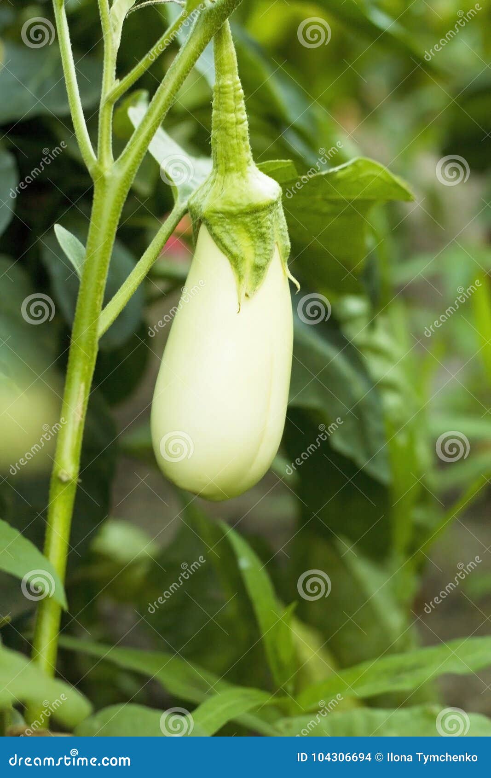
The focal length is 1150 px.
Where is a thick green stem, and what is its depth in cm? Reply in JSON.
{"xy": [76, 408], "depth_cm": 55.8}
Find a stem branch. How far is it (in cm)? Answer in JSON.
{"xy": [146, 60], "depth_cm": 53.1}
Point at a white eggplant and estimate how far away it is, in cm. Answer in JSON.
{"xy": [224, 377], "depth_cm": 51.5}
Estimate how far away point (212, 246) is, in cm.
52.9
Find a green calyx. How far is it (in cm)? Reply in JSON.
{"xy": [238, 185], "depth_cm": 52.5}
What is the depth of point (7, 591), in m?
0.640
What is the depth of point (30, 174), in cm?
77.2
